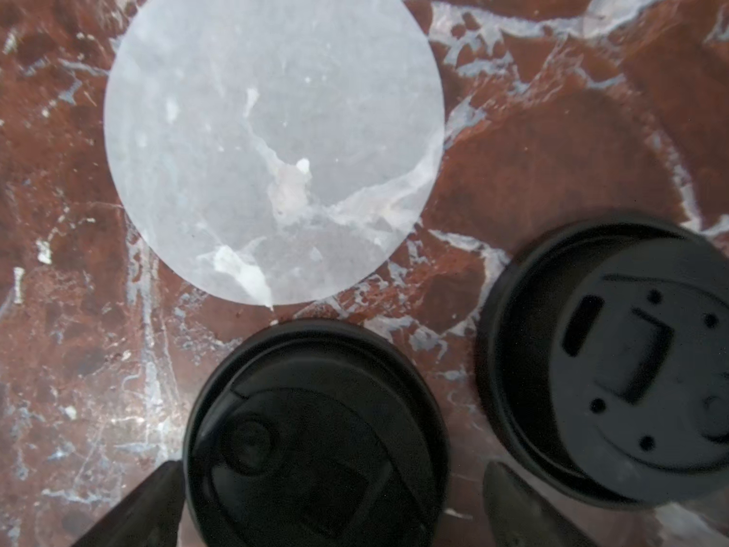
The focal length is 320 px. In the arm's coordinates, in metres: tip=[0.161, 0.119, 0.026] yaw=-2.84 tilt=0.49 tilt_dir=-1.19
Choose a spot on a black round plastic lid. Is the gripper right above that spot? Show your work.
Black round plastic lid: pixel (315, 440)
Going straight down, the gripper lands at: (333, 468)
Gap right in the picture ≈ -0.006 m
Gap up in the picture ≈ 0.008 m
Picture right, in the arm's axes = (cos(yaw), sin(yaw)) = (cos(-2.84), sin(-2.84)) = (-0.955, -0.297)
Picture up, in the arm's axes = (-sin(yaw), cos(yaw)) = (0.297, -0.955)
Move = gap right × picture right + gap up × picture up = -0.006 × (-0.955, -0.297) + 0.008 × (0.297, -0.955) = (0.008, -0.006) m
New position = tip + move = (0.161, 0.119) + (0.008, -0.006) = (0.169, 0.113) m
Length of the move = √(0.008² + (-0.006)²) = 0.010 m
Lined up (within 0.02 m)? 0.010 < 0.02, so yes
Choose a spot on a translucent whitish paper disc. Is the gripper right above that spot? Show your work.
Translucent whitish paper disc: pixel (275, 150)
Going straight down, the gripper lands at: (333, 468)
Gap right in the picture ≈ -0.023 m
Gap up in the picture ≈ 0.098 m
Picture right, in the arm's axes = (cos(yaw), sin(yaw)) = (cos(-2.84), sin(-2.84)) = (-0.955, -0.297)
Picture up, in the arm's axes = (-sin(yaw), cos(yaw)) = (0.297, -0.955)
Move = gap right × picture right + gap up × picture up = -0.023 × (-0.955, -0.297) + 0.098 × (0.297, -0.955) = (0.051, -0.087) m
New position = tip + move = (0.161, 0.119) + (0.051, -0.087) = (0.212, 0.032) m
Length of the move = √(0.051² + (-0.087)²) = 0.101 m
Lined up (within 0.02 m)? 0.101 ≥ 0.02, so no
